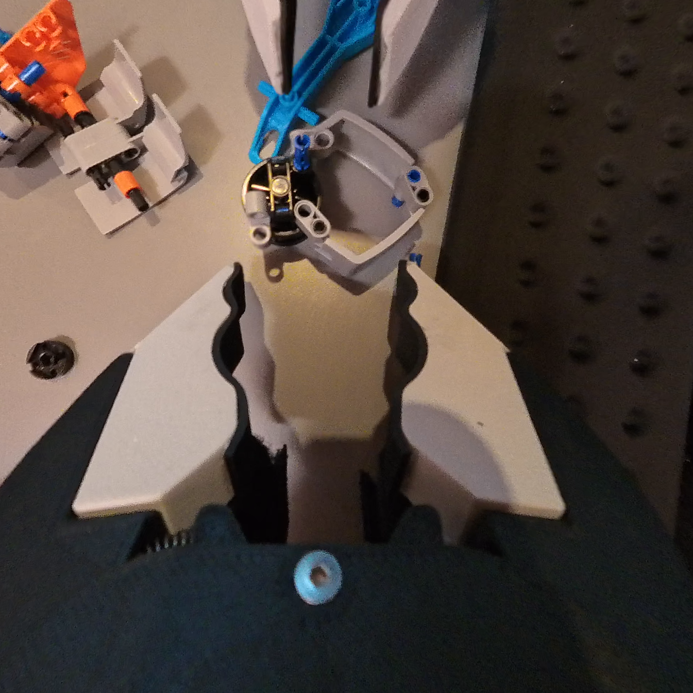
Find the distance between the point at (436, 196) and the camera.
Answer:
16.3 centimetres.
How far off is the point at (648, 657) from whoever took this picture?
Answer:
5.2 centimetres.
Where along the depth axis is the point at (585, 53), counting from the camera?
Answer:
14.4 centimetres.
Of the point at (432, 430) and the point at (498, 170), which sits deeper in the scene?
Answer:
The point at (498, 170).
